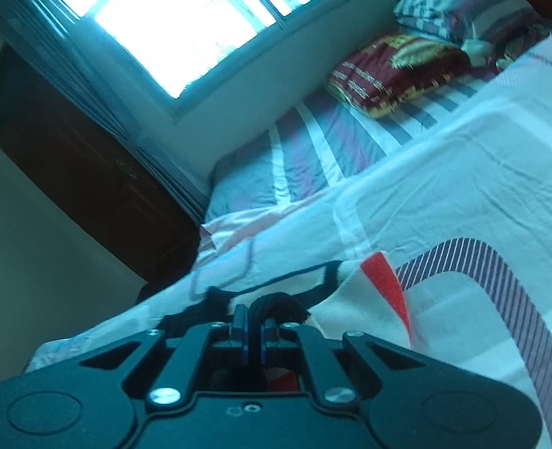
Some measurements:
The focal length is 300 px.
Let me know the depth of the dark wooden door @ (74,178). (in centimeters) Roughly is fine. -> I'd say 172 cm.
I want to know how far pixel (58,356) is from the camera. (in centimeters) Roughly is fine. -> Around 55 cm.
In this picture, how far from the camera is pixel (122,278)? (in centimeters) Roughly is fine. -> 211 cm from the camera.
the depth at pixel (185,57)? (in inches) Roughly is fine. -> I'd estimate 59 in.
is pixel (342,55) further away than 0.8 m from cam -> yes
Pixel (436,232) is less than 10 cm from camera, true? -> no
